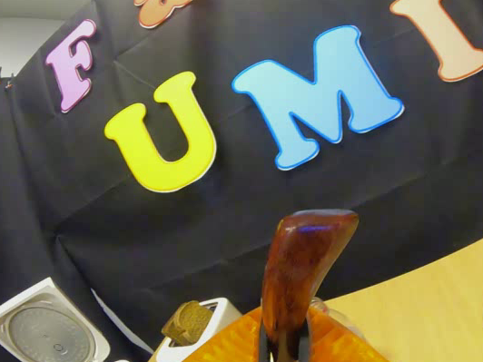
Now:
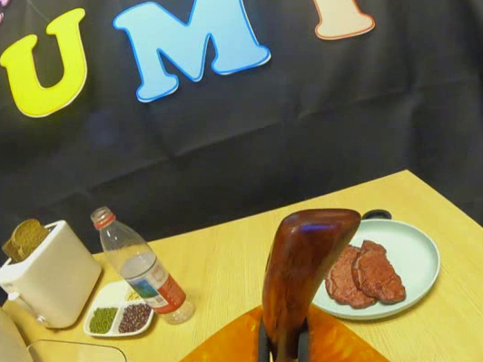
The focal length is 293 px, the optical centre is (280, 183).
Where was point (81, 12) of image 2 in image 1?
[190, 75]
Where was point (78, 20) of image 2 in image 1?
[190, 85]
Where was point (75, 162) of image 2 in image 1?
[215, 234]
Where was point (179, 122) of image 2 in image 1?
[322, 186]
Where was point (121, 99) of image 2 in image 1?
[256, 167]
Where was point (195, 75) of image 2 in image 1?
[334, 137]
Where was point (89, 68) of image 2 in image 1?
[216, 137]
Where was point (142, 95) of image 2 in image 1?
[282, 163]
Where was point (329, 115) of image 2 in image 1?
[471, 159]
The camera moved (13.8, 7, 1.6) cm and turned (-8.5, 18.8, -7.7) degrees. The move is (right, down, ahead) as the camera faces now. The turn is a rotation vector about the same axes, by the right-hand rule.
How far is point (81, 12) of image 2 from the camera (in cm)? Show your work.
Same point in image 1: (190, 75)
Lens distortion: too large to triangulate
Depth: about 51.3 cm
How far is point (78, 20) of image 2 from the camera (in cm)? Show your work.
Same point in image 1: (190, 85)
Lens distortion: too large to triangulate
Depth: about 52.0 cm
